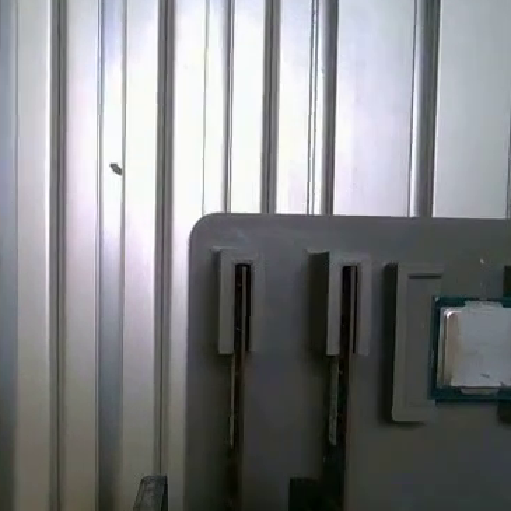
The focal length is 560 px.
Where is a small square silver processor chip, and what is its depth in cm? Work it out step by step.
Pixel: (479, 361)
Edge pixels: (479, 395), (483, 300)
Apparent size = √((483 − 479)² + (395 − 300)²) = 95 px
True size ≈ 3.4 cm
Depth = focal length × true size / apparent size = 560 × 3.4 / 95 = 20.0 cm
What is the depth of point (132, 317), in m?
0.21
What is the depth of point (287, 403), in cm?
20.8
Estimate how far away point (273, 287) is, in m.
0.20
